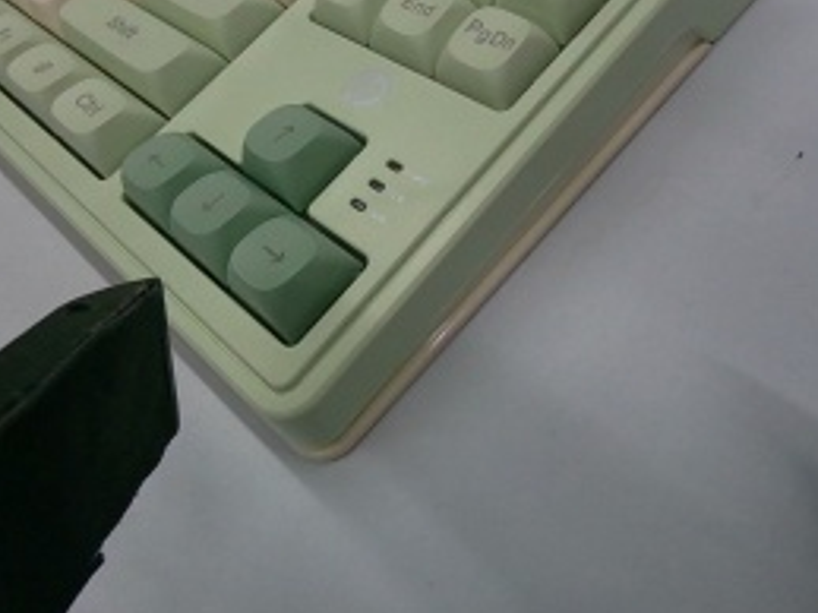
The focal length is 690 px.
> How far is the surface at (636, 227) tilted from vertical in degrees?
90
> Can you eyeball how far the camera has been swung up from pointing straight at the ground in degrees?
31
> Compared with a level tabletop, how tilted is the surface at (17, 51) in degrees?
3
